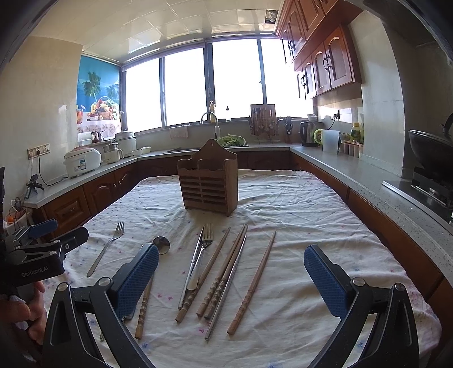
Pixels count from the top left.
Measured across, the wooden slatted utensil holder comes to sixteen centimetres.
The actual distance between the wooden slatted utensil holder at (x=209, y=185) and the lone fork at (x=106, y=247) is close to twenty-nine centimetres.
The camera is separated from the spoon by thirty centimetres.
In camera coordinates, the white flowered cloth has a depth of forty-six centimetres.
